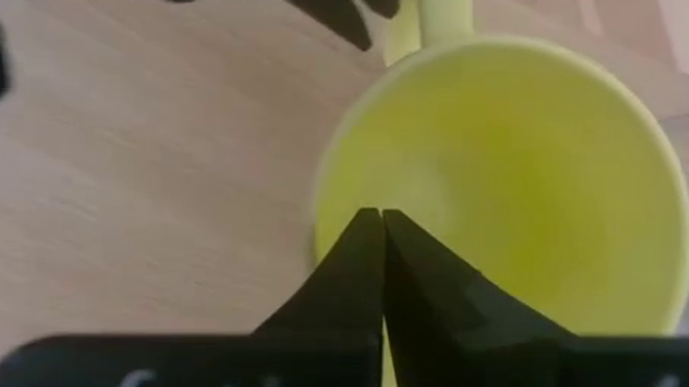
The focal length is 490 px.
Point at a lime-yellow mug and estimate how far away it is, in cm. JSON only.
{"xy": [507, 201], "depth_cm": 14.8}
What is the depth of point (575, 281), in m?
0.134
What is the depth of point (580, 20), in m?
0.363
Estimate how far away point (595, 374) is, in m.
0.034
